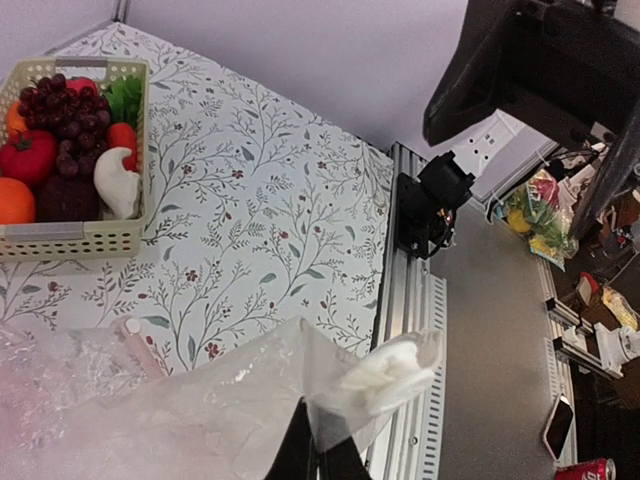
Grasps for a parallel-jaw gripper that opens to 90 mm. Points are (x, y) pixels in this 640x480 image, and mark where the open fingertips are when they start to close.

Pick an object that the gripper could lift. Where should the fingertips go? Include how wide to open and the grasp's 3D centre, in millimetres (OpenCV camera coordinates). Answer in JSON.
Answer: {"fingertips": [[117, 350], [147, 321]], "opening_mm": 45, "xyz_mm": [-185, 101, 298]}

